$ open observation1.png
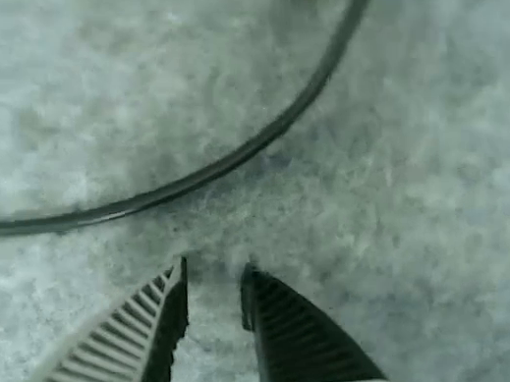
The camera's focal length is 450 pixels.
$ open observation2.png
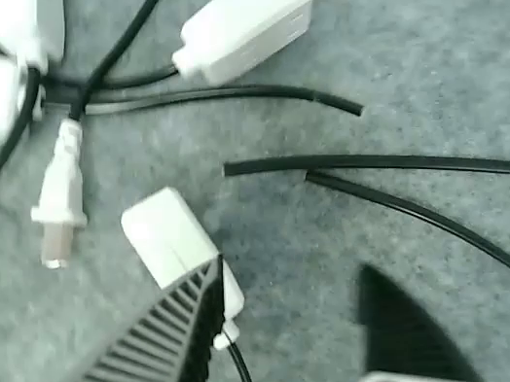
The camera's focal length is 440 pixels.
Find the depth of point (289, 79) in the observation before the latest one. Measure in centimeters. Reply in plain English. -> The distance between the lens and point (289, 79) in the observation before the latest one is 9.8 centimetres.
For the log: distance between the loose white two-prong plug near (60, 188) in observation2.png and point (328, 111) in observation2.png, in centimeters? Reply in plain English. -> Measured point to point, the loose white two-prong plug near (60, 188) in observation2.png and point (328, 111) in observation2.png are 9.4 centimetres apart.
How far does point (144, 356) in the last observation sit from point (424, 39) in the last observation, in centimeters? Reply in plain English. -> The Euclidean distance from point (424, 39) in the last observation to point (144, 356) in the last observation measures 13.4 centimetres.
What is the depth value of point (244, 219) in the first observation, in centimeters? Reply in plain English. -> Point (244, 219) in the first observation appears at a camera distance of 10.3 centimetres.
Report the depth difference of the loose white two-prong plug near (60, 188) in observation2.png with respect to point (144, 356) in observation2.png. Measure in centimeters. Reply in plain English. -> From the camera, the loose white two-prong plug near (60, 188) in observation2.png is more distant than point (144, 356) in observation2.png by 5.9 centimetres.
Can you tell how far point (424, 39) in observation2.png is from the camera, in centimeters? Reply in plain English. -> The range from the camera to point (424, 39) in observation2.png is 15.2 centimetres.
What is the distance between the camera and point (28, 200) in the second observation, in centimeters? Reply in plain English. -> By my estimate, point (28, 200) in the second observation is 15.7 centimetres from the camera.
